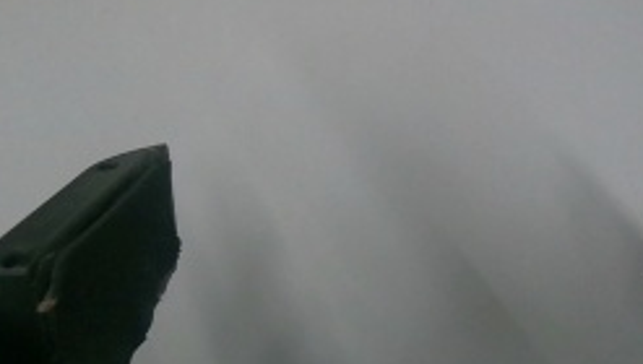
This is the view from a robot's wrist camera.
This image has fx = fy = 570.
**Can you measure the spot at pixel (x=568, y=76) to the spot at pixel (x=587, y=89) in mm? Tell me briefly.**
Around 6 millimetres.

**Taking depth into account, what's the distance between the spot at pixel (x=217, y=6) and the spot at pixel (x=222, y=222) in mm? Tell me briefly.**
About 73 millimetres.

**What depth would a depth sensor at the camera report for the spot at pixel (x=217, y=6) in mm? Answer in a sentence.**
The depth is 175 millimetres.

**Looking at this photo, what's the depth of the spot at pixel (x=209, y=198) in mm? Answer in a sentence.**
I'd estimate 145 millimetres.

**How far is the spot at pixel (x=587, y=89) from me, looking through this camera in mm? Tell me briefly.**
156 millimetres or so.

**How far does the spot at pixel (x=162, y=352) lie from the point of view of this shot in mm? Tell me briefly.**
About 129 millimetres from the camera.

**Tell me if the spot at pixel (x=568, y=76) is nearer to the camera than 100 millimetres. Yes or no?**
no

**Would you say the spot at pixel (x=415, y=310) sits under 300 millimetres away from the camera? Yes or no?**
yes

